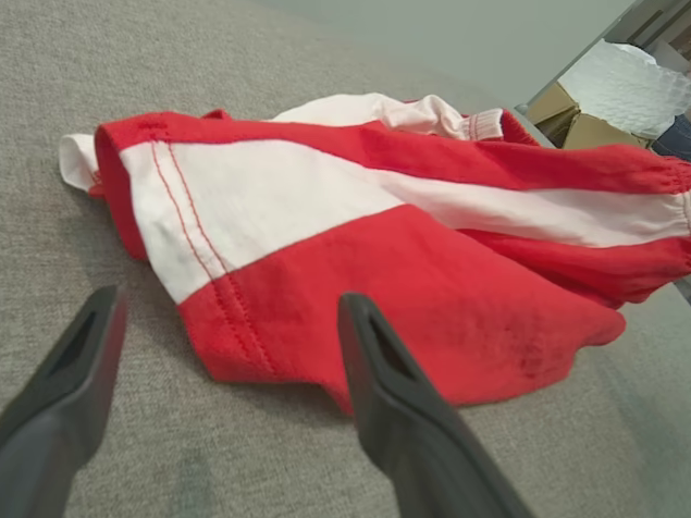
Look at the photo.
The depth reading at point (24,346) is 11.3 cm.
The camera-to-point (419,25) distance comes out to 84.0 cm.
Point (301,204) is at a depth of 17.2 cm.
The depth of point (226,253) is 14.6 cm.
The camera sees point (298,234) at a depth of 16.4 cm.
